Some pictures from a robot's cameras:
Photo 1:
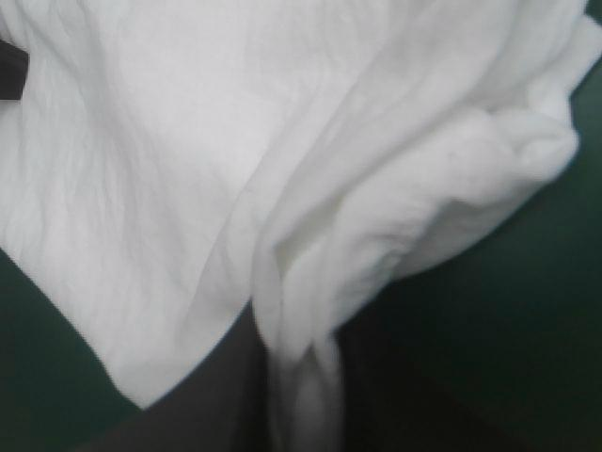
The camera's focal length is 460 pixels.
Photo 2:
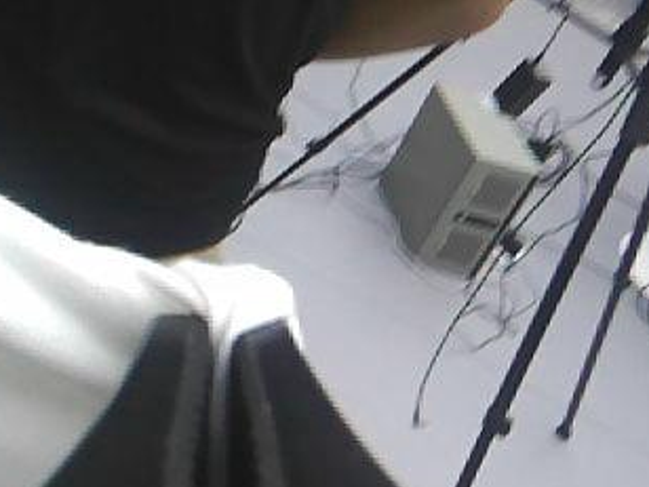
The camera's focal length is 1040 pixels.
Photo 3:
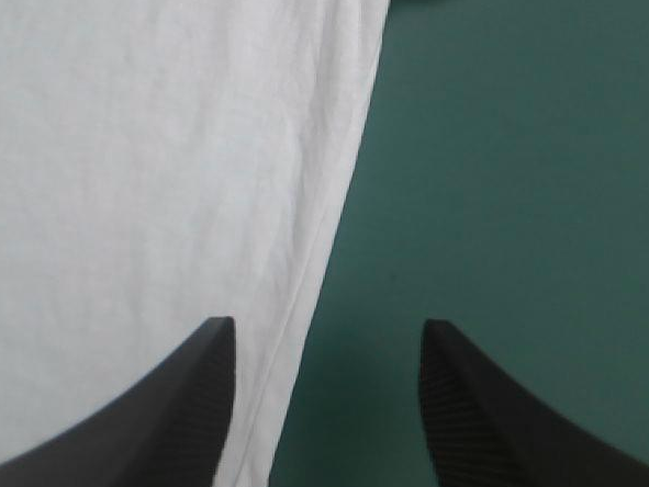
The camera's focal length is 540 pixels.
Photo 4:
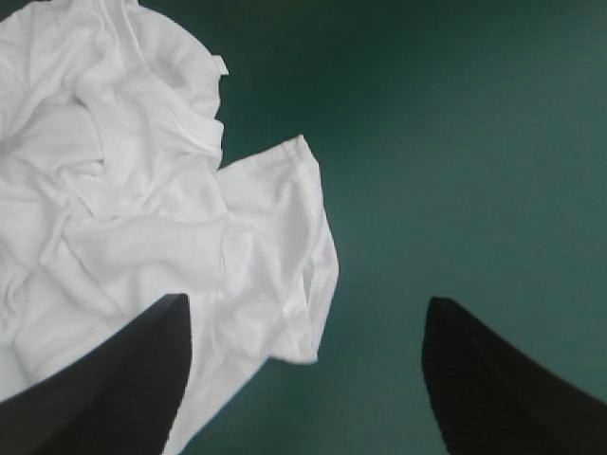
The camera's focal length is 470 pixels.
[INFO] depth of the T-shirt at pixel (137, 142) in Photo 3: 28 cm
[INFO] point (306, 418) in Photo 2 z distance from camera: 10 cm
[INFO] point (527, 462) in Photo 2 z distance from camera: 190 cm
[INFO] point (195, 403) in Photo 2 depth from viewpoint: 10 cm
